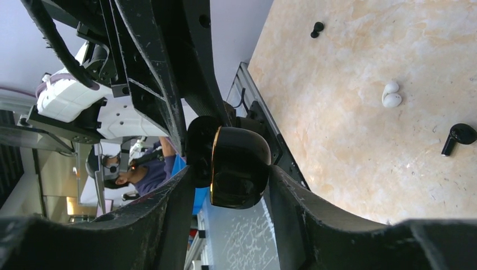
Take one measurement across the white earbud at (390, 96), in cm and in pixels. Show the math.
Real size ≈ 2.7 cm
Endpoints: (388, 83), (393, 107)
Apparent size = √((393 - 388)² + (107 - 83)²) = 25 px
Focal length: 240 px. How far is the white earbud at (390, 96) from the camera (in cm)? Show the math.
Depth = focal length × real size / apparent size = 240 × 2.7 / 25 = 25.9 cm
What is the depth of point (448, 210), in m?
0.210
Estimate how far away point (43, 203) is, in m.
4.075
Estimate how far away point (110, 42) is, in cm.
16.6
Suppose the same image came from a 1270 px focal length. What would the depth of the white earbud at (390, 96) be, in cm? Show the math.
Depth = focal length × real size / apparent size = 1270 × 2.7 / 25 = 137.2 cm
